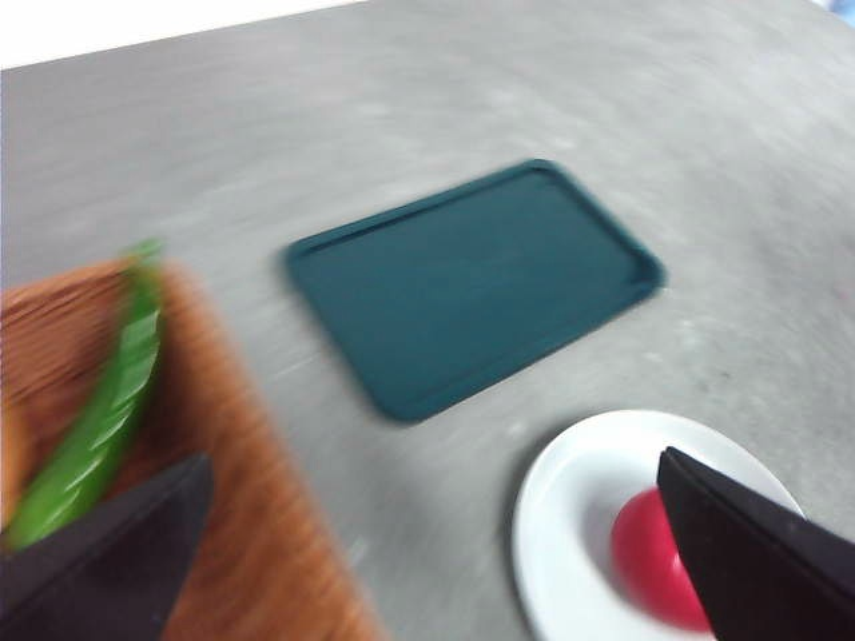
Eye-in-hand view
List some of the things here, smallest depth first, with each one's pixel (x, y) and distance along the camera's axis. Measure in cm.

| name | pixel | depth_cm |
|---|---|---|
| orange object | [16, 461] | 28.7 |
| orange object | [267, 564] | 29.8 |
| red ball | [647, 561] | 30.4 |
| white plate | [568, 504] | 36.2 |
| dark green tray | [433, 301] | 43.5 |

